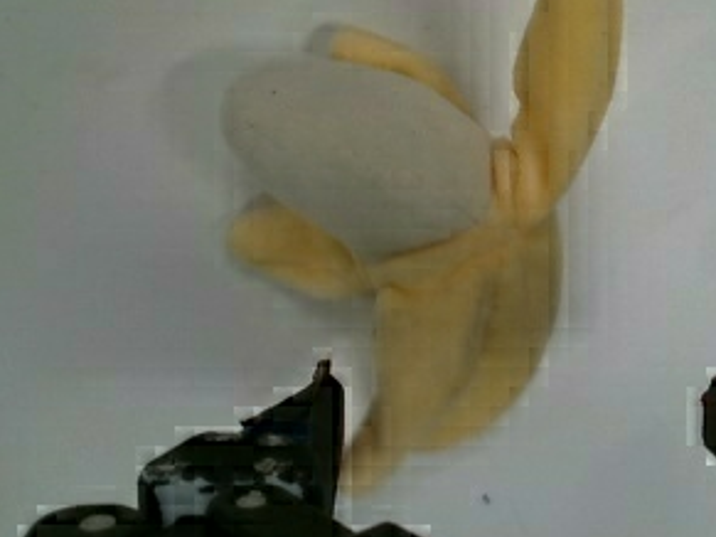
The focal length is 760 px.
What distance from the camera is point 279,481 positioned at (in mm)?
107

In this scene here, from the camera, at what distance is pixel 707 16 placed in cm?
19.7

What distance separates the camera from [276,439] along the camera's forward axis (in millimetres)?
123

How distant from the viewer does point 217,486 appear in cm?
10.6

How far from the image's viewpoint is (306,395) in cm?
14.3

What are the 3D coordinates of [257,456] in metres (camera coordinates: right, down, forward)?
(-0.015, 0.029, 0.116)

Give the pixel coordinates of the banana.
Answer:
[431, 232]

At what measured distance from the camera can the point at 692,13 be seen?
0.198 metres

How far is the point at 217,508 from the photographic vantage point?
9.9 centimetres

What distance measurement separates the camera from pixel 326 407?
13.8 cm
